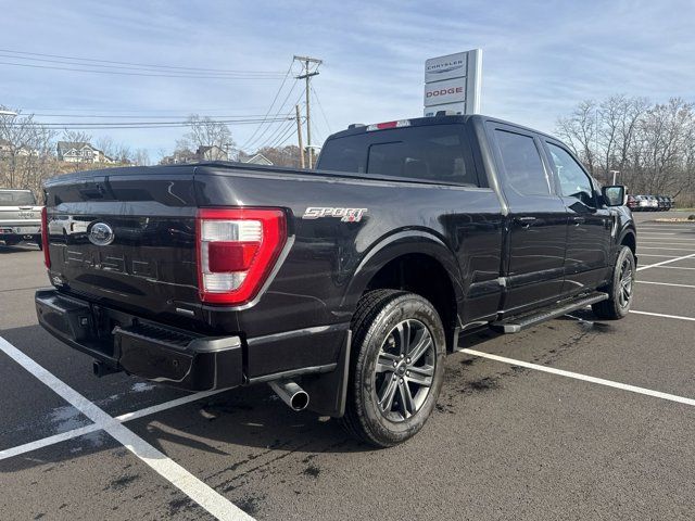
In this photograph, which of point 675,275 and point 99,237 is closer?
point 99,237

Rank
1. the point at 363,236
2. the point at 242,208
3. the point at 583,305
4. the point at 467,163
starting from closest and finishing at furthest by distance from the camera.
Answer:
1. the point at 242,208
2. the point at 363,236
3. the point at 467,163
4. the point at 583,305

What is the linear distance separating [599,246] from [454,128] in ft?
7.88

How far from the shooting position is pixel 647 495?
2.46 metres

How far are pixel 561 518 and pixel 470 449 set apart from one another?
2.23 feet

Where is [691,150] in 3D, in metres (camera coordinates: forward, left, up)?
(67.94, -46.63, 14.95)

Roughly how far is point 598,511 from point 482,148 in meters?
2.46

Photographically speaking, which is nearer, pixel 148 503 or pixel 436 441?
pixel 148 503

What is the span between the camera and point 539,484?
256 centimetres

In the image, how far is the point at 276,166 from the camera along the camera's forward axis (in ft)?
8.26

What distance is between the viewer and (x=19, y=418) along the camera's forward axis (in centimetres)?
336

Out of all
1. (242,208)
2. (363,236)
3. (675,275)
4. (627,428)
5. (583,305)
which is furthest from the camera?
(675,275)

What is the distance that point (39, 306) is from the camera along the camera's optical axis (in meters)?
3.29

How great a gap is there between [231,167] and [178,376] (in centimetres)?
97

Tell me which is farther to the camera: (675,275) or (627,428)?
(675,275)

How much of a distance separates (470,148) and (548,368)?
6.62ft

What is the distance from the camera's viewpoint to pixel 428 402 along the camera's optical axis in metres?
3.12

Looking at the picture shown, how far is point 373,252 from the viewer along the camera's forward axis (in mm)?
2695

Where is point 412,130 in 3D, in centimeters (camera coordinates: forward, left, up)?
(417, -54, 108)

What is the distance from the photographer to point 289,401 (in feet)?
7.99

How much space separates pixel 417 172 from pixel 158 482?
2876 millimetres

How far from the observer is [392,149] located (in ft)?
14.1

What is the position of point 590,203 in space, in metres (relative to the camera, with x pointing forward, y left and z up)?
(5.04, -2.44, 0.57)
